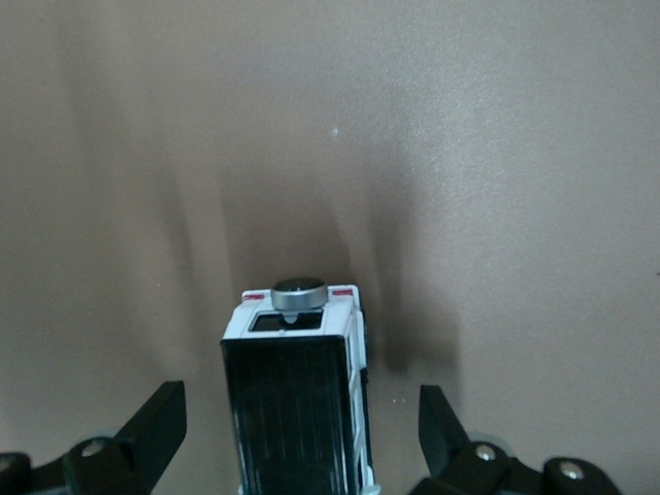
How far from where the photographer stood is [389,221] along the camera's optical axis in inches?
6.88

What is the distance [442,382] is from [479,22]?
0.510 feet

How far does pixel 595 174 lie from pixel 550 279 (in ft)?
0.156

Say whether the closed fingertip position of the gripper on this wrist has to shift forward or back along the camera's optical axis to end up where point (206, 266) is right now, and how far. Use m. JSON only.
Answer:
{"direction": "forward", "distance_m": 0.021}

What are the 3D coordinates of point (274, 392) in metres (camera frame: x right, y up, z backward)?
(-0.019, -0.048, -0.133)

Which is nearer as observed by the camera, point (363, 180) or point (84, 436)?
point (363, 180)

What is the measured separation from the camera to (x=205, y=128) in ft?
0.571

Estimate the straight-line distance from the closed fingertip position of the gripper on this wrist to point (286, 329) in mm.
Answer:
43

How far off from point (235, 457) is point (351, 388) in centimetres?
10.2

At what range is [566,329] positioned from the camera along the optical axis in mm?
176

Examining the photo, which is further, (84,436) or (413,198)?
(84,436)

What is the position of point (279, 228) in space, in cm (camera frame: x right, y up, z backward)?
(-2.4, 0.9, -17.9)

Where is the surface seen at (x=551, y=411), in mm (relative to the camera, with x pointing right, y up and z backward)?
(101, -76, -184)

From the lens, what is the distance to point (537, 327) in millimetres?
177

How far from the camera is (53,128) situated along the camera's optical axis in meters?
0.180

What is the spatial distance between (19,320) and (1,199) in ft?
0.196

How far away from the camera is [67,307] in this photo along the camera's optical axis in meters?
0.194

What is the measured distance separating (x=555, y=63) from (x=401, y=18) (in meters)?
0.064

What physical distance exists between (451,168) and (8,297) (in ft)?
0.722

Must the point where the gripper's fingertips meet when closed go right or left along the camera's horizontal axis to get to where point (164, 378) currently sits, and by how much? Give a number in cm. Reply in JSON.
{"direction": "left", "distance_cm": 7.2}

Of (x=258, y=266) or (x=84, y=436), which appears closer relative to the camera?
(x=258, y=266)

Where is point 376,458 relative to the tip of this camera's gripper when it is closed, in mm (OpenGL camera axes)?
(33, -43, -31)

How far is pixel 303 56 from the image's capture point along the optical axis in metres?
0.166

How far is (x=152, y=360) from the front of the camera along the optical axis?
19.5 centimetres

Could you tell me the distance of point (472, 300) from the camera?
17.8 cm
